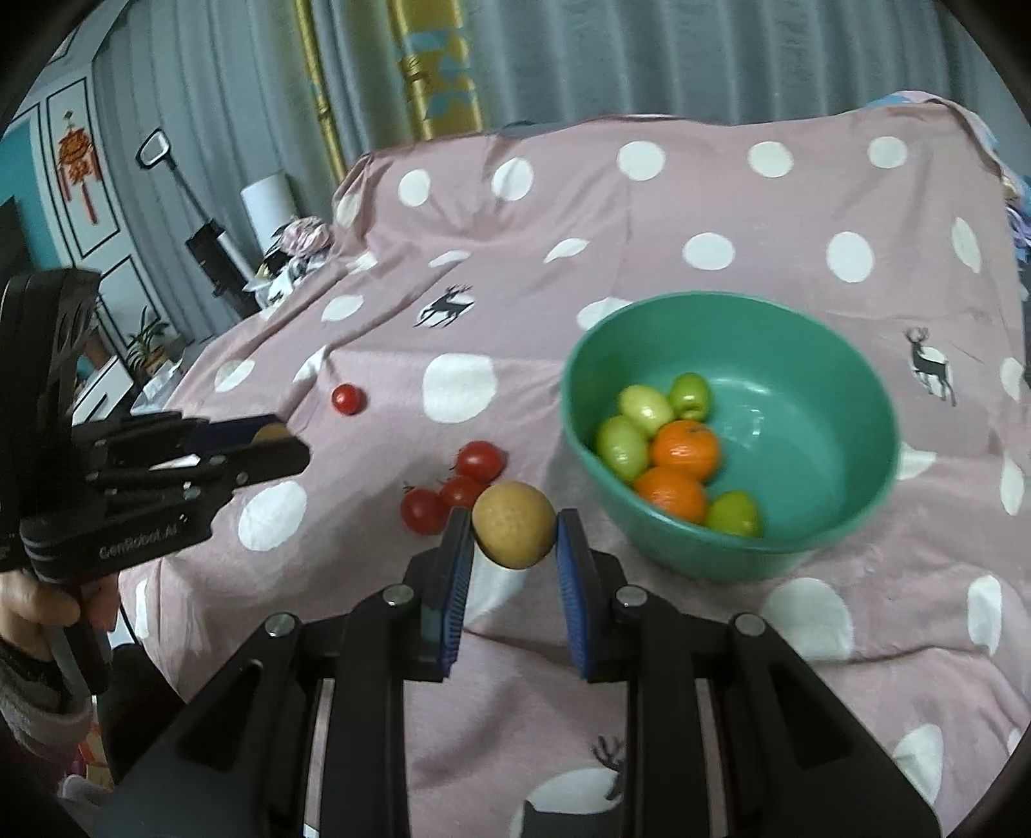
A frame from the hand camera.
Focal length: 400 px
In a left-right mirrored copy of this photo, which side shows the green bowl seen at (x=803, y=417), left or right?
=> left
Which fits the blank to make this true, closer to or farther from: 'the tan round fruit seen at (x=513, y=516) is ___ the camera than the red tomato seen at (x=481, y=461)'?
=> closer to
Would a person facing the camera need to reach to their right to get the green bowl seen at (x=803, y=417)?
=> no
